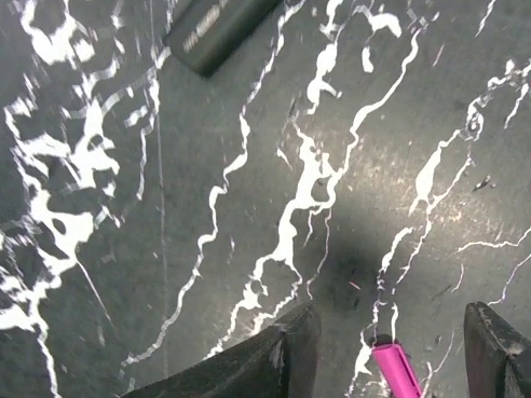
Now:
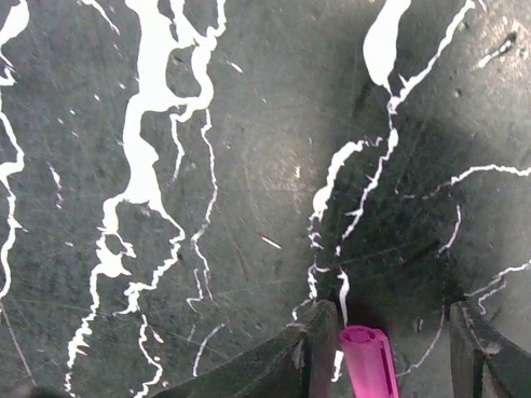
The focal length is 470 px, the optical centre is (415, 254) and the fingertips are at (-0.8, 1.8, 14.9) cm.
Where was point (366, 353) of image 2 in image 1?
[392, 360]
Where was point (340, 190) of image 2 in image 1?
[398, 254]
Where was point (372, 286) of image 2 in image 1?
[412, 314]
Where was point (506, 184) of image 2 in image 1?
[487, 252]
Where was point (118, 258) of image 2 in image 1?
[256, 296]
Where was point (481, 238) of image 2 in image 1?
[475, 283]
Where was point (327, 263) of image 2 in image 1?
[386, 299]
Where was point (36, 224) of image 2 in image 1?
[210, 273]
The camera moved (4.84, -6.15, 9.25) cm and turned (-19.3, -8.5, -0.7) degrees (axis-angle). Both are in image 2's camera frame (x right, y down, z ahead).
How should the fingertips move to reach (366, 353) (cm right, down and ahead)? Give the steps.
Match in image 1: (392, 360)
Lens distortion: small
With the camera's turn undone = (392, 360) rotated by (19.3, 8.5, 0.7) degrees = (462, 200)
Disparity in y = 200 - 353 = -153 px
Pixels from centre = 200 - 254 = -54 px
Depth = (focal length * move down - pixels from centre * move ahead) / disparity = (470 * (-6.15) - (-54) * 9.25) / (-153) = (-2890.5 - (-499.5)) / (-153) = -2391 / (-153) = 15.6 cm
Right of the camera = (x - centre x) * depth / focal length = (366 - 415) * 15.6 / 470 = -1.6 cm
Down from the camera = (y - centre y) * depth / focal length = (353 - 254) * 15.6 / 470 = 3.3 cm
From the fingertips = (right, down, depth) - fingertips = (-1.6, 3.3, 15.6) - (-0.8, 1.8, 14.9) = (-0.8, 1.5, 0.7) cm
Between the fingers? maybe
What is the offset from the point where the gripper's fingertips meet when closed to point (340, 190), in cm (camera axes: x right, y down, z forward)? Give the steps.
Match in image 1: (398, 254)
Lens distortion: small
With the camera's turn undone = (398, 254) rotated by (19.3, 8.5, 0.7) degrees = (471, 89)
Disparity in x = 471 - 340 = 131 px
Pixels from centre = 471 - 415 = 56 px
Depth = (focal length * move right - pixels from centre * move ahead) / disparity = (470 * 4.84 - 56 * 9.25) / 131 = (2274.8 - 518) / 131 = 1756.8 / 131 = 13.4 cm
Right of the camera = (x - centre x) * depth / focal length = (340 - 415) * 13.4 / 470 = -2.1 cm
Down from the camera = (y - centre y) * depth / focal length = (190 - 254) * 13.4 / 470 = -1.8 cm
From the fingertips = (right, down, depth) - fingertips = (-2.1, -1.8, 13.4) - (-0.8, 1.8, 14.9) = (-1.3, -3.6, -1.5) cm
Between the fingers? no
